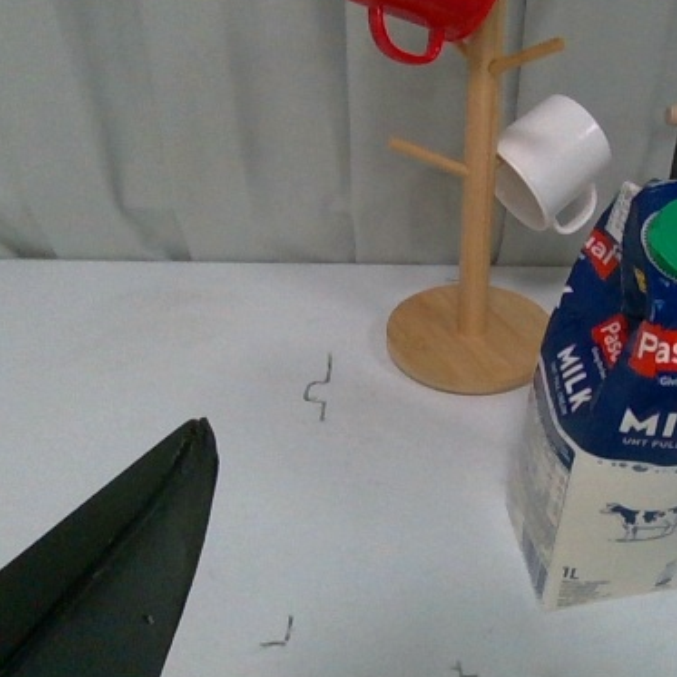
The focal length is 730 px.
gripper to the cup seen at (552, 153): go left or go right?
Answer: right
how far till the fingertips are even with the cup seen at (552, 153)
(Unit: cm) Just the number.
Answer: 37.6
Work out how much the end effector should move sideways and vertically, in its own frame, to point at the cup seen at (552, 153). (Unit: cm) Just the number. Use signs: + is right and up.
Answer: [6.9, -10.0]
